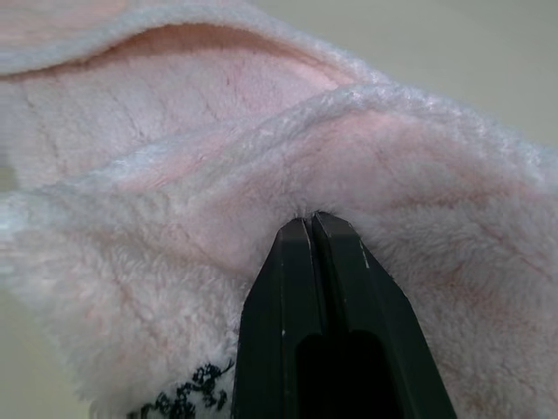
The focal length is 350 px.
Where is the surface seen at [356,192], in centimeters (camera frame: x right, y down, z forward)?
(2.2, -0.4, 9.2)

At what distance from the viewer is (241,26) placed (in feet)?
0.379

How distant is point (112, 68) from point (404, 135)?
0.096m

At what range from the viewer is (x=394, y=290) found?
0.216 feet

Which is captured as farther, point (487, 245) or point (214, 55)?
point (214, 55)

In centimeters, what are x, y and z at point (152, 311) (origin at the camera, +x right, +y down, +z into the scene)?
(-2.5, 2.1, 6.9)

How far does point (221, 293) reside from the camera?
7.7 centimetres

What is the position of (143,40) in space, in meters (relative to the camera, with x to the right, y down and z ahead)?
(-0.046, -0.058, 0.118)

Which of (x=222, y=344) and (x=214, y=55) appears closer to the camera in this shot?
(x=222, y=344)

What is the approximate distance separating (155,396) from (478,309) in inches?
2.75

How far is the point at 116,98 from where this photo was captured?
0.356ft

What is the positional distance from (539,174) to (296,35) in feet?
0.267

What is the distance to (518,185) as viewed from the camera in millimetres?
81

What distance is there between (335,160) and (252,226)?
29 mm

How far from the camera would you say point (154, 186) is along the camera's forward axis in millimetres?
87

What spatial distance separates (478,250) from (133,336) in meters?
0.077

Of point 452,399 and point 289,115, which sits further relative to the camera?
point 289,115

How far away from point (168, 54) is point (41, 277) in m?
0.085

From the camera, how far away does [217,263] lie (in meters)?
0.082

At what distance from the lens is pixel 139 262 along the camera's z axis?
73mm

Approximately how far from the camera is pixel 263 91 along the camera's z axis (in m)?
0.111
